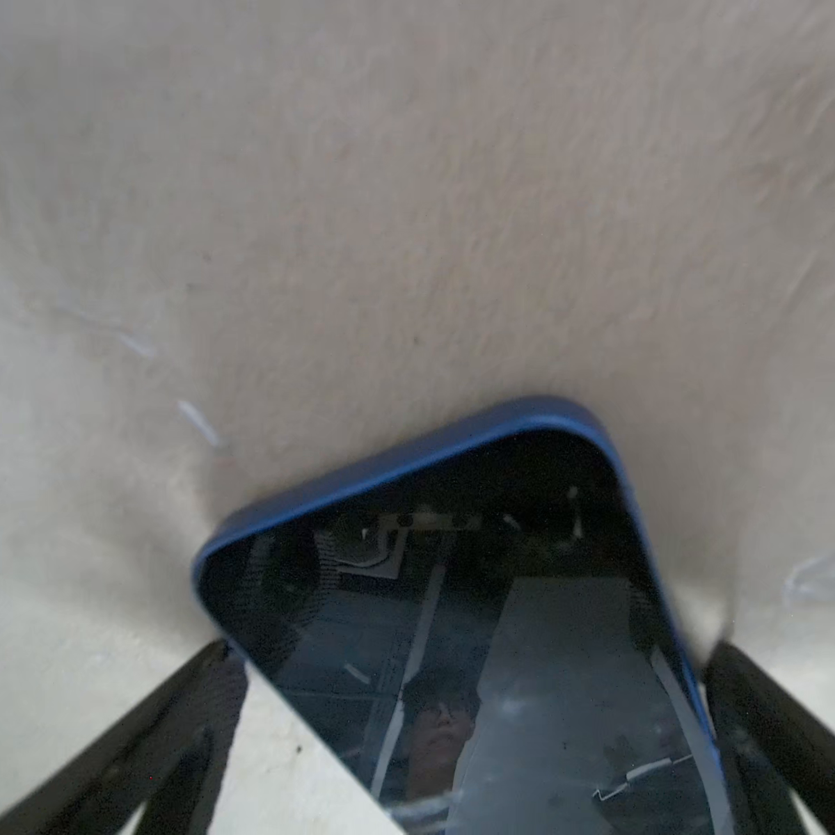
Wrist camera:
Estimate the distance from the camera to the phone at x=486, y=615. I need it in centimetres. Answer in a sentence.
Answer:
In this image, the depth of the phone at x=486, y=615 is roughly 8.1 cm.
how much do we translate the arm in the plane at right angles to the fingers to target the phone at x=486, y=615
I need it in centimetres. Answer in a sentence.
Answer:
The gripper is lined up with the phone at x=486, y=615 once it moves 0.1 cm to the right and 2.1 cm up.
